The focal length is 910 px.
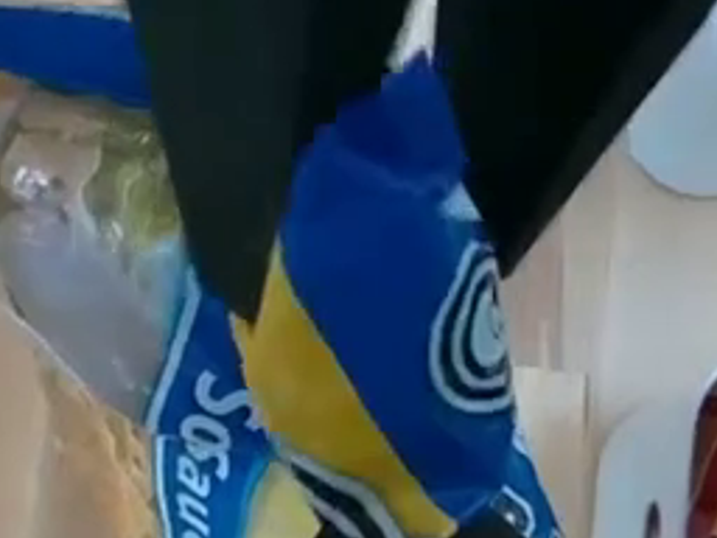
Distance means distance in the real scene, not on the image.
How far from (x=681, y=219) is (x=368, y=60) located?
26.7cm

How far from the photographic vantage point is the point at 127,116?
10.2 centimetres

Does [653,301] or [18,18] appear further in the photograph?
[653,301]

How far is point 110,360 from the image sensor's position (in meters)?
0.107

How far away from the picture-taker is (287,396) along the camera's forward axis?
0.251ft

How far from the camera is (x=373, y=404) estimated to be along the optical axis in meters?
0.074

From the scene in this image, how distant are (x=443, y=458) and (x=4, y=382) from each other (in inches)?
9.31

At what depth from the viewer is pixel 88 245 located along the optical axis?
0.101 meters

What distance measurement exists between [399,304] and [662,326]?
9.89 inches

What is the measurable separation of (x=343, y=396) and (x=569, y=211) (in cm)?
24.8

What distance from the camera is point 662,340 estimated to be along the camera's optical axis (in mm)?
301

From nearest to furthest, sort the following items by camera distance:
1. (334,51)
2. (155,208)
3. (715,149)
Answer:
(334,51) < (155,208) < (715,149)

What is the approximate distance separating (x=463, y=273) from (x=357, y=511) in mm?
25

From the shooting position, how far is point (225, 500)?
4.29 inches

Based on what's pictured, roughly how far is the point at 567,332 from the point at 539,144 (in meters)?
0.238

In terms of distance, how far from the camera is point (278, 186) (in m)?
0.072

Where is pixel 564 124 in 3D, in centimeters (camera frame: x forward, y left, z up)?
(6.7, -1.5, 1.0)

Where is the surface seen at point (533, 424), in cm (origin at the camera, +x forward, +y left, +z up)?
(29.1, -5.6, -5.0)

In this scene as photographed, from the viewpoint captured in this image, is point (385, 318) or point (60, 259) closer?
point (385, 318)

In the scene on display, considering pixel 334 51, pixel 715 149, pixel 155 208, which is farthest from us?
pixel 715 149

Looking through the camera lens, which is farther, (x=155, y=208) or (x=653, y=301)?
(x=653, y=301)

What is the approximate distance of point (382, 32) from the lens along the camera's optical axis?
6.6cm

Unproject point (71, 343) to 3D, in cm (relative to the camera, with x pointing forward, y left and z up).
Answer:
(10.8, 3.5, -0.9)
